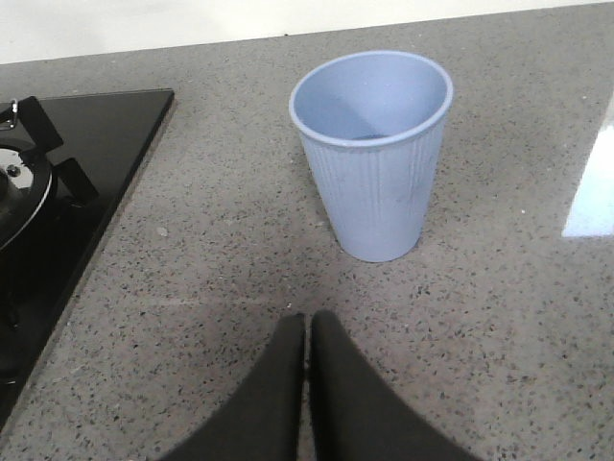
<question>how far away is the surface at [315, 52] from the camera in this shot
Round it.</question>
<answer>49 centimeters.</answer>
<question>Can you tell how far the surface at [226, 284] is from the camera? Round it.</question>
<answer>31 centimeters.</answer>
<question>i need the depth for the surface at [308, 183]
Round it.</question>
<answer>36 centimeters.</answer>
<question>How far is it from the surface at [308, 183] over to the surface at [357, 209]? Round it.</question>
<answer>11 centimeters.</answer>
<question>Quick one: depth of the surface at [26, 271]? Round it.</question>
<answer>33 centimeters.</answer>
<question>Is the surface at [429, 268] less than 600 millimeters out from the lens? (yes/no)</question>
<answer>Yes.</answer>
